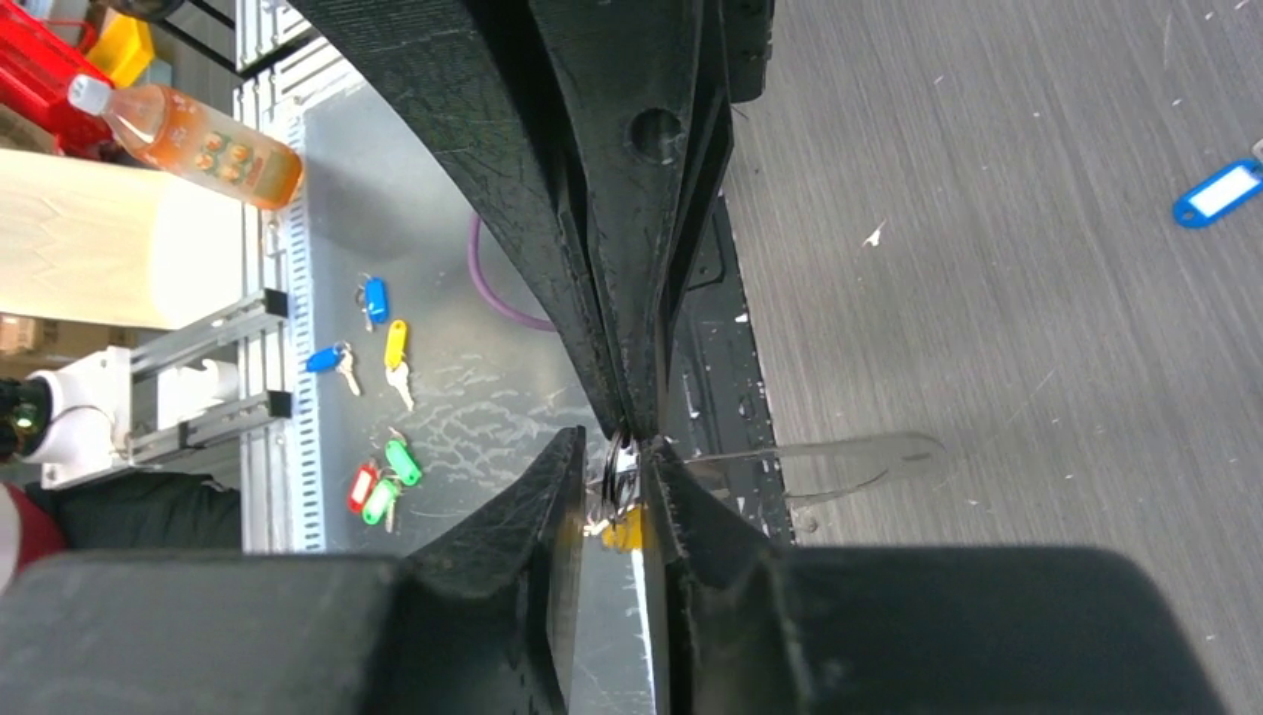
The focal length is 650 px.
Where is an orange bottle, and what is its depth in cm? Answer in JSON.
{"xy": [173, 133], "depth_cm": 60.7}
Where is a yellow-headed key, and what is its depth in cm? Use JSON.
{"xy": [396, 335], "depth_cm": 62.9}
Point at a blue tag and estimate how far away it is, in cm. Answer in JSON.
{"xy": [1233, 185], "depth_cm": 37.1}
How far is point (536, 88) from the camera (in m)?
0.097
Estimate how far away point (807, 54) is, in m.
0.498
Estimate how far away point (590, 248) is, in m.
0.117
